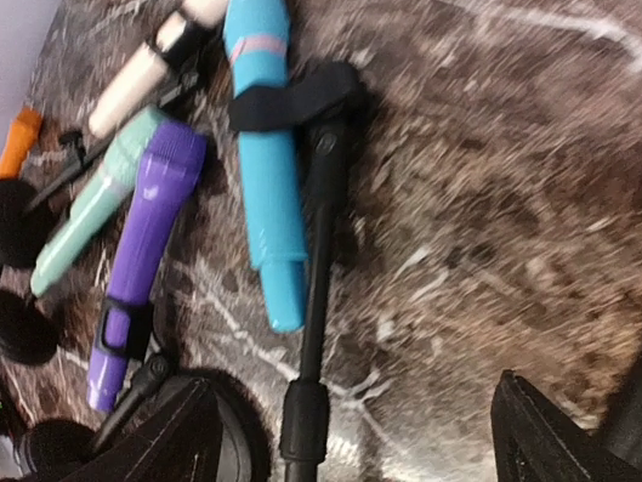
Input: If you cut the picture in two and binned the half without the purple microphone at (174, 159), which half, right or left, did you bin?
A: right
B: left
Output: A
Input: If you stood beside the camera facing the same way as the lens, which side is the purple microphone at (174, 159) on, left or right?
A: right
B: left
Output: B
